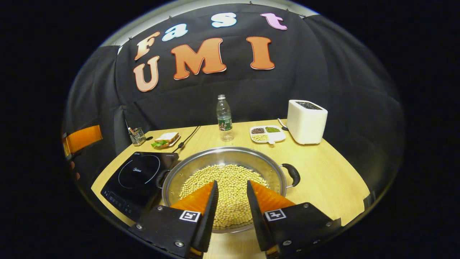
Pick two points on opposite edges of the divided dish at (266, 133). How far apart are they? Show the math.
Actual span ≈ 16.4 cm
Opposite edges: (249, 134), (285, 134)
Apparent span = 285 − 249 = 36 px
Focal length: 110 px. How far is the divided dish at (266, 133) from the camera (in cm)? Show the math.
Depth = focal length × actual span ÷ apparent span = 110 × 16.4 ÷ 36 = 50.1 cm
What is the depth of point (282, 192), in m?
0.175
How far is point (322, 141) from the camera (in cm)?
39.7
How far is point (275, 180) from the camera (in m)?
0.219
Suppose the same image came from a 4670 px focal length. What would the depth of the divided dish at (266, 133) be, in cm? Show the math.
Depth = focal length × actual span ÷ apparent span = 4670 × 16.4 ÷ 36 = 2127.4 cm
